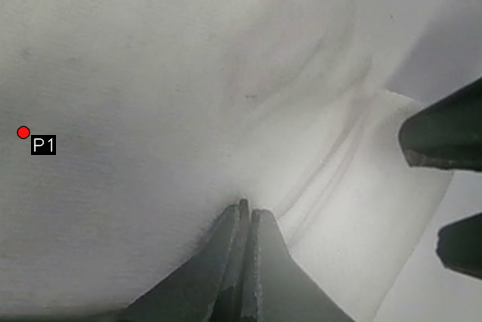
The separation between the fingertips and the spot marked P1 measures 0.058 metres.
